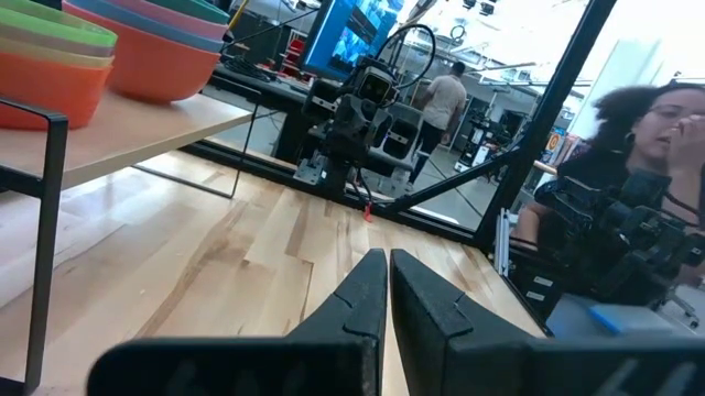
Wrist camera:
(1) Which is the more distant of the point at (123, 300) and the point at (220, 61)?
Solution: point at (220, 61)
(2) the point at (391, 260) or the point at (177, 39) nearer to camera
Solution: point at (391, 260)
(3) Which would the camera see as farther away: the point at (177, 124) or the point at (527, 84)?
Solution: point at (527, 84)
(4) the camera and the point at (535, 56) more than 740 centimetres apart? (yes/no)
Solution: no
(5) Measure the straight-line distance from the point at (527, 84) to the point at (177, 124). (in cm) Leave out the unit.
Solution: 439.6
